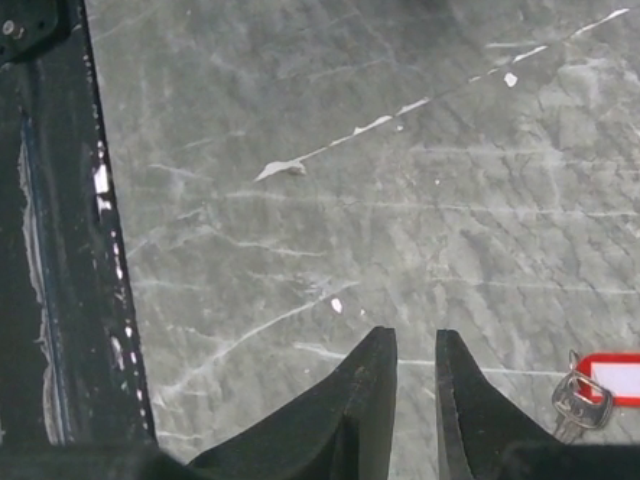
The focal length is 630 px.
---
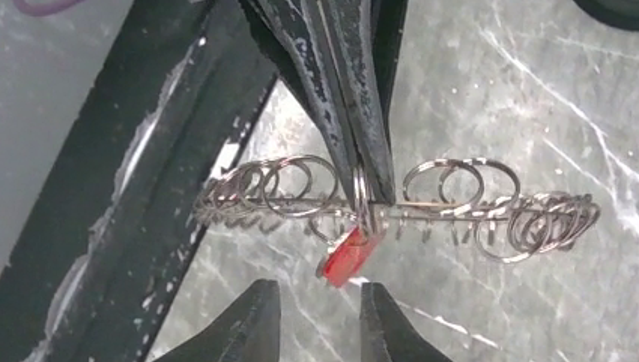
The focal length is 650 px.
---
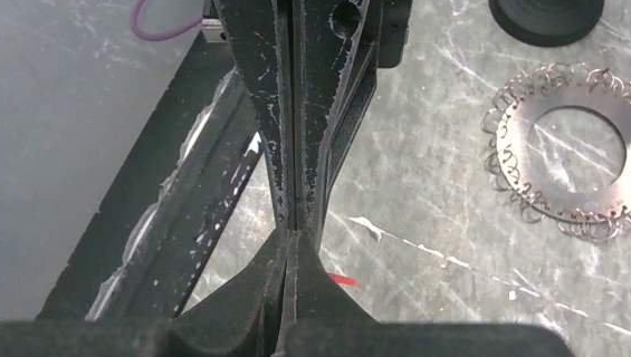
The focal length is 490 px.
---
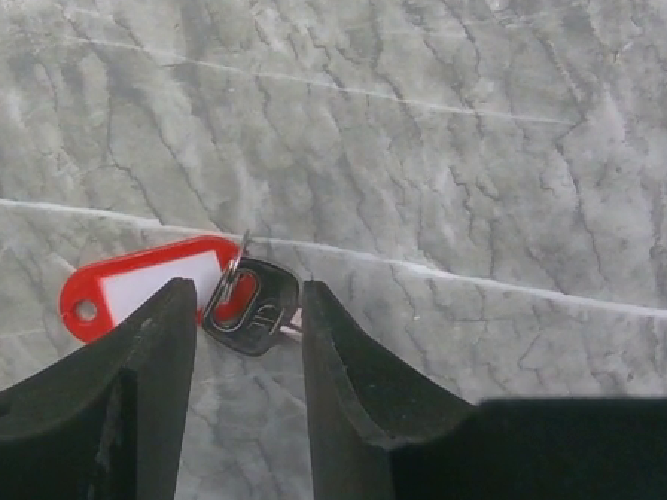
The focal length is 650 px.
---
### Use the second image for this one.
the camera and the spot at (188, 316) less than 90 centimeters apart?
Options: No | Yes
Yes

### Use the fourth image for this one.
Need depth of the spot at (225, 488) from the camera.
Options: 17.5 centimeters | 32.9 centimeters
17.5 centimeters

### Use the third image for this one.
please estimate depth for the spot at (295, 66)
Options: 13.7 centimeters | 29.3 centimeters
13.7 centimeters

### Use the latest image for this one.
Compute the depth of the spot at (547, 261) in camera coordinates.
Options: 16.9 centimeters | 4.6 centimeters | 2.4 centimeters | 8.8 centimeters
16.9 centimeters

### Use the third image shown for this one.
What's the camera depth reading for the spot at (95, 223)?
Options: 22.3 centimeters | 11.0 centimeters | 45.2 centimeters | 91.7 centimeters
45.2 centimeters

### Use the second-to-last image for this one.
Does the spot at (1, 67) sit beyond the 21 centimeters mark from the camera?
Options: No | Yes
Yes

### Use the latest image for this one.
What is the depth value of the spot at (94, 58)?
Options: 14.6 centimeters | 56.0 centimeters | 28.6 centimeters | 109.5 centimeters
14.6 centimeters

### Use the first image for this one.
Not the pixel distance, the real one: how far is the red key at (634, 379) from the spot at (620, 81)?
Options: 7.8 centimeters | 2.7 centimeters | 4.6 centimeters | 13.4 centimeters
13.4 centimeters

